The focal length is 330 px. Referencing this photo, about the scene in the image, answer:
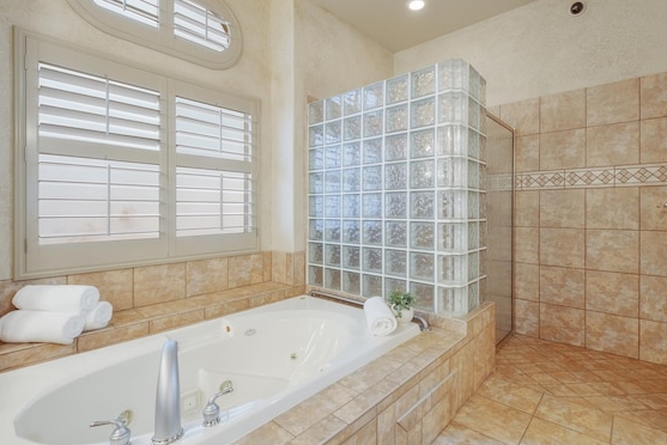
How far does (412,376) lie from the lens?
136 cm

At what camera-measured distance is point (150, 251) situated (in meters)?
2.03

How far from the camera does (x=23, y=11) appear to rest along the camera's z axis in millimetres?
1620

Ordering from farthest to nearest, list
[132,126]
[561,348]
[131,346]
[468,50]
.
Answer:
[468,50], [561,348], [132,126], [131,346]

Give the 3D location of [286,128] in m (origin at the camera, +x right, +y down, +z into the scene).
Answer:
(-0.34, -0.71, 2.48)

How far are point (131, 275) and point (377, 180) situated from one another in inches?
61.0

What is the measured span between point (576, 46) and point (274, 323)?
2.86 metres

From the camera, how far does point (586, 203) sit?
2.32 metres

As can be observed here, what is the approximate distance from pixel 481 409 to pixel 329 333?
0.88 m

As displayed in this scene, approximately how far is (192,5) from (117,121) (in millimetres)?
940

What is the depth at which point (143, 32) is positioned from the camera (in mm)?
1952

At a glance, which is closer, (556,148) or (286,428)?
(286,428)

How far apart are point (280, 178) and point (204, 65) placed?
906mm

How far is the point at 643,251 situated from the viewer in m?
2.12

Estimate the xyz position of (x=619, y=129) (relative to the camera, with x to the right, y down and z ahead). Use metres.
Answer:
(1.97, -0.64, 2.17)

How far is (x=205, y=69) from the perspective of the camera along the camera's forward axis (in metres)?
2.22

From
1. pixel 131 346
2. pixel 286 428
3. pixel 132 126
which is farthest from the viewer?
pixel 132 126

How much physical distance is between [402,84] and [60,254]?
6.74 ft

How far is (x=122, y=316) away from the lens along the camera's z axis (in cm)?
186

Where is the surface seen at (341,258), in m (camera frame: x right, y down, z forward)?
(0.06, 0.25, 2.33)

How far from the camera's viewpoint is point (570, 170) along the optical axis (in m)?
2.37

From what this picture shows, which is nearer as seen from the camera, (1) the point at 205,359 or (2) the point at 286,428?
(2) the point at 286,428
